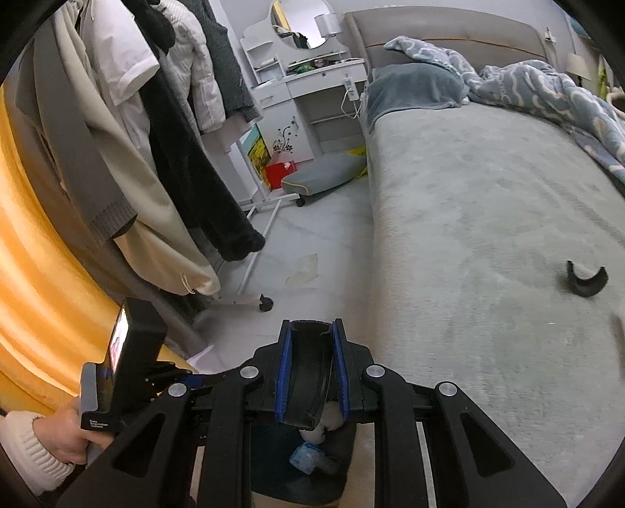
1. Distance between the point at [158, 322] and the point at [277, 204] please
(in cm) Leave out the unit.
113
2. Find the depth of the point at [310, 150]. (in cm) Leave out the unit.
148
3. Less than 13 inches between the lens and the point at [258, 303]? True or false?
false
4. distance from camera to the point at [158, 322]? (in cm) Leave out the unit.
14
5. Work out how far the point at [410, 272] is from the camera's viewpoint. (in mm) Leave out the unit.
217
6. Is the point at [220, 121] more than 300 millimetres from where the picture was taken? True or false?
true
